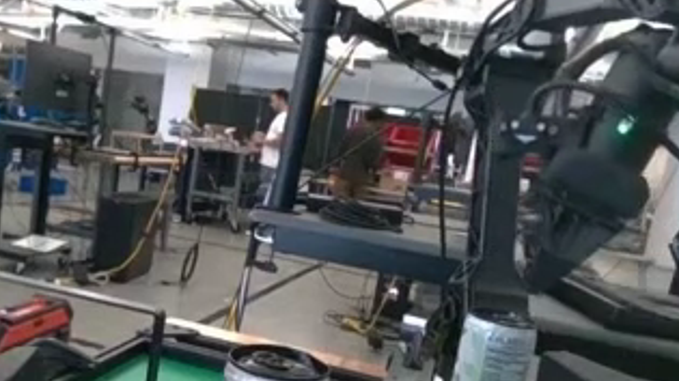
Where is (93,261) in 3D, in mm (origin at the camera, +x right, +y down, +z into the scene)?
(-1642, 469, 4471)

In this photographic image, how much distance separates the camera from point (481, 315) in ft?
1.961

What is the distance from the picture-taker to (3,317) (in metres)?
2.224

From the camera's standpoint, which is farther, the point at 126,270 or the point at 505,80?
the point at 126,270

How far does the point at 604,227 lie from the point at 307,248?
0.743m

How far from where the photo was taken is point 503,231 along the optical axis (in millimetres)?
712

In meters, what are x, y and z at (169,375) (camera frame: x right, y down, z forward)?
(-0.188, 0.204, 0.739)

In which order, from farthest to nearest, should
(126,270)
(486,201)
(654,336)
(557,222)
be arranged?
(126,270)
(654,336)
(486,201)
(557,222)

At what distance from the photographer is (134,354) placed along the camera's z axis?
76.8 cm

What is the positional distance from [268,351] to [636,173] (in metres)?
0.305

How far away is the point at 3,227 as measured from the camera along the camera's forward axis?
471.7 cm

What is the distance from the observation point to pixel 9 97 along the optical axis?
469.8 cm

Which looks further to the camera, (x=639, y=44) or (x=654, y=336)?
(x=654, y=336)

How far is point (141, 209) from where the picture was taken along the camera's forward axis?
4.535 m

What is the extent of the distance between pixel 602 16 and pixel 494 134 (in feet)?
0.510

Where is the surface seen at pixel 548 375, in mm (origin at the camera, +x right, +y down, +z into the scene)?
(31, 28, 109)

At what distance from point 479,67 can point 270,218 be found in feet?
1.866

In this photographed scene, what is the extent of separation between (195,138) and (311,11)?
4.119 m

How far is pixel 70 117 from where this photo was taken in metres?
4.732

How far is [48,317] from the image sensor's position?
2441mm

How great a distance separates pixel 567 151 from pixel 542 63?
0.879 feet

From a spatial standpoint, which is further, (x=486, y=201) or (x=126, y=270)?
(x=126, y=270)

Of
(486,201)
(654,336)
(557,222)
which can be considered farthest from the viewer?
(654,336)
